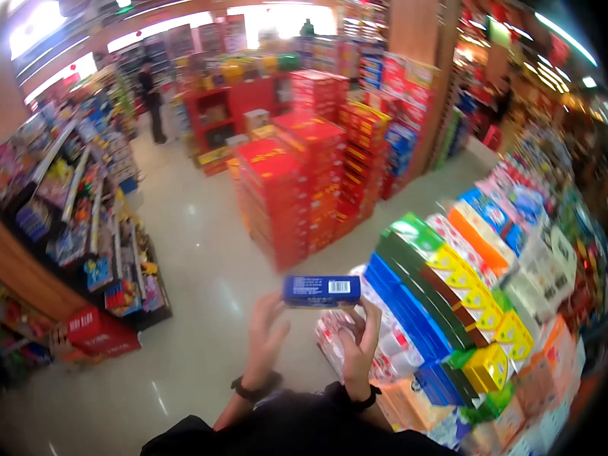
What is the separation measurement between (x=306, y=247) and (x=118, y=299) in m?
1.397

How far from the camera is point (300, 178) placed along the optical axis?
1.252m

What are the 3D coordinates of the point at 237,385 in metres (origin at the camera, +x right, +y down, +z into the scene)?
(-0.116, 0.295, 0.350)

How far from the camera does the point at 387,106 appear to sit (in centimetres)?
184.7

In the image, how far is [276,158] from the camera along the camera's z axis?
122.3 centimetres

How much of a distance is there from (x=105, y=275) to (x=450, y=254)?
5.153ft

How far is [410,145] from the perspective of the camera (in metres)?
1.958

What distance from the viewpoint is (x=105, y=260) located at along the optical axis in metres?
0.999

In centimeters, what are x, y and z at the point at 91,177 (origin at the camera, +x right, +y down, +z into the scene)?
(-143.4, -34.4, 106.4)

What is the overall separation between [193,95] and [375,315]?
2531 mm

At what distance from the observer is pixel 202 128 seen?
7.177ft

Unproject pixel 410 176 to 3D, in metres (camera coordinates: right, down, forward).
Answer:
(1.292, -0.606, 2.541)

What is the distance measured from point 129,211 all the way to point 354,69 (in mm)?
3958

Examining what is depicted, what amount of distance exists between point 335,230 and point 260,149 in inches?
37.57

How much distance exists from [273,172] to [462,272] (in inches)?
38.67

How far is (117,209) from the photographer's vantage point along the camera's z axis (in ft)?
4.584

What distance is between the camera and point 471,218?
1.009m

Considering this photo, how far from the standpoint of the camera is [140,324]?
1.337m
